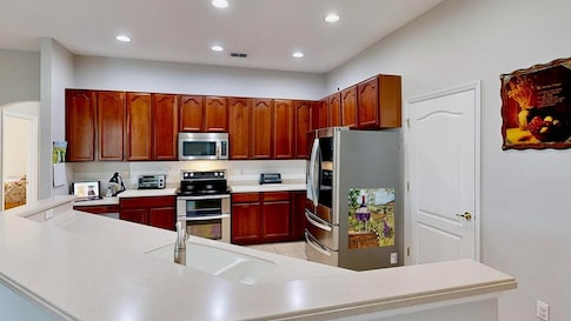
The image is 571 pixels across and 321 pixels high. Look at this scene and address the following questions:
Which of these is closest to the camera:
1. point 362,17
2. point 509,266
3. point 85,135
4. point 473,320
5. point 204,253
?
point 473,320

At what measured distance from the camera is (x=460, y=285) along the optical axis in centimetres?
105

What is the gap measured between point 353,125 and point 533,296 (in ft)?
7.78

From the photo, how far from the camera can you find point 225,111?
4.88 meters

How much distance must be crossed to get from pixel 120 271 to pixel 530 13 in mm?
2857

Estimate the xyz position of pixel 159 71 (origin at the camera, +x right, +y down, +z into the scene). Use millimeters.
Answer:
(-1955, -1395, 4763)

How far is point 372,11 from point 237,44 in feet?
5.72

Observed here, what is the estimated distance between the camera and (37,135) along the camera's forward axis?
5583mm

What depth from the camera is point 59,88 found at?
3.94 metres

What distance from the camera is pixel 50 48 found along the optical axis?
12.1ft

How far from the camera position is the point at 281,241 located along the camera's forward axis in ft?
16.1

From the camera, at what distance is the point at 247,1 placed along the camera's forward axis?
2.84 meters

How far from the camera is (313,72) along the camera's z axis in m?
5.46

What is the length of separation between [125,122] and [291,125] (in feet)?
8.25

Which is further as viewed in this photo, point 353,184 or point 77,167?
point 77,167

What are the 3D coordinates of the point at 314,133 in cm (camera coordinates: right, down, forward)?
(39, -37, 418)

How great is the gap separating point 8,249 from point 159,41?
3.16 meters

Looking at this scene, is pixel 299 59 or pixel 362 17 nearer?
pixel 362 17

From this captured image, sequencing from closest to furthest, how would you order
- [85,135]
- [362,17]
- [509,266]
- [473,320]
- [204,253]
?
[473,320]
[204,253]
[509,266]
[362,17]
[85,135]

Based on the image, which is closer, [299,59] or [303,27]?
[303,27]

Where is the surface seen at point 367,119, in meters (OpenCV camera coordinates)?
(0.96, -0.49, 3.63)

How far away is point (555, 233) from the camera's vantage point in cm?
205

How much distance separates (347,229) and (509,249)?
149 centimetres
